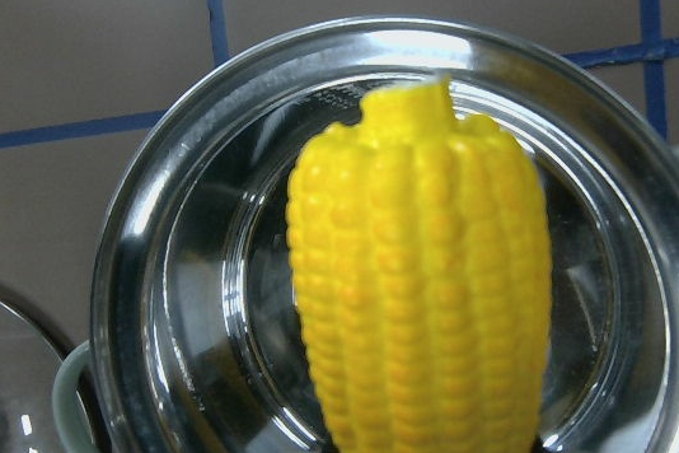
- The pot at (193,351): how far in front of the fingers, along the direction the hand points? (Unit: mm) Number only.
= 107
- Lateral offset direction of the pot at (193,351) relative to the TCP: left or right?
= left
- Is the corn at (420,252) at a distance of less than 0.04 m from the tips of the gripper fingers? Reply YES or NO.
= NO
